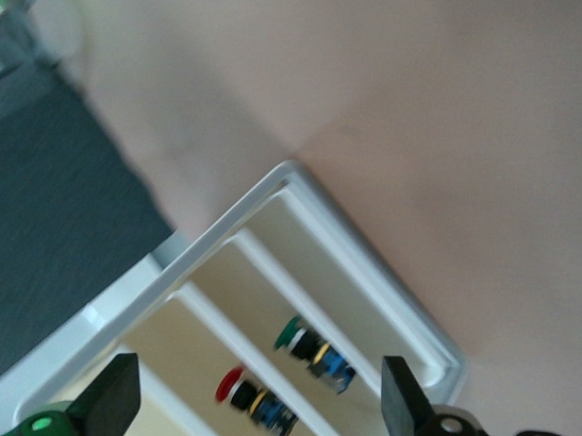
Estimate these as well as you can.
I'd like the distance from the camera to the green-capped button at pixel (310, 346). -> 0.384 m
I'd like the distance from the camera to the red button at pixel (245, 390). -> 0.381 m
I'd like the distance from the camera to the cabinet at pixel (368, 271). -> 0.405 m
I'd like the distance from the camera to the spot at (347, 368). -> 0.379 m
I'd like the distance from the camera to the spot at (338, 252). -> 0.405 m
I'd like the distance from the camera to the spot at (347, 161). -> 0.348 m
